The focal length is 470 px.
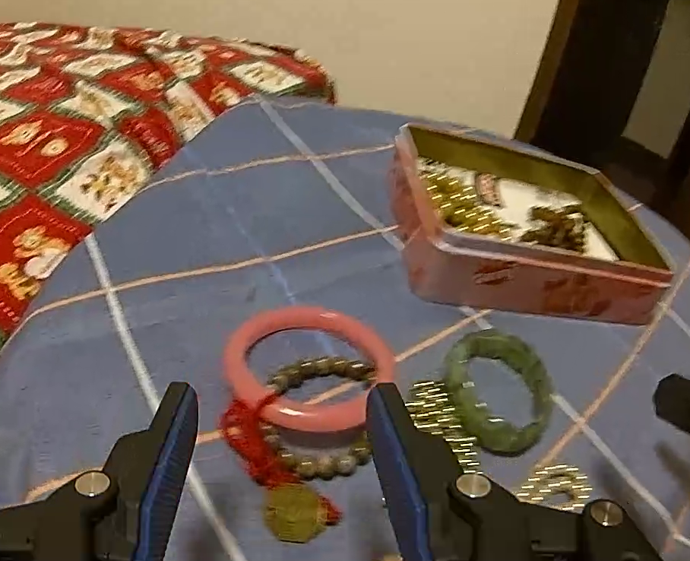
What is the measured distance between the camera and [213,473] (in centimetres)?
15.8

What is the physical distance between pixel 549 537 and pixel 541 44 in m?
1.495

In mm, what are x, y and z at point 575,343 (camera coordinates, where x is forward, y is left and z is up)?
(269, -147, -40)

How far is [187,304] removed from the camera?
0.217 metres

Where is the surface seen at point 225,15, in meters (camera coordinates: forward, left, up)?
(1.358, 0.376, 0.894)

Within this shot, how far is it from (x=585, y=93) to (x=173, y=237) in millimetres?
3147

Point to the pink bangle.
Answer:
[307, 377]

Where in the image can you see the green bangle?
(500, 393)

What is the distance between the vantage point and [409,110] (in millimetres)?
1461

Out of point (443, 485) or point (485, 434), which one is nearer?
point (443, 485)

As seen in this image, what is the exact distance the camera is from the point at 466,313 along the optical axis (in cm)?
26.8

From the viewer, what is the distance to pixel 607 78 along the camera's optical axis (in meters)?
2.512

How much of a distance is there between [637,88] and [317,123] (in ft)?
10.222

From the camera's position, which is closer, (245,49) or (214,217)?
(214,217)

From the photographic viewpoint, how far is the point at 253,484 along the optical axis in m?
0.159

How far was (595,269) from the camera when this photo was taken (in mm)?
264

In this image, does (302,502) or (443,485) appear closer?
(443,485)

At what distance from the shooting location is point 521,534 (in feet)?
0.219

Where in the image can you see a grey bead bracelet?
[324,467]

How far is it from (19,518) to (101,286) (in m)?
0.161

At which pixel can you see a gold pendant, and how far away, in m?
(292, 513), 0.154 m
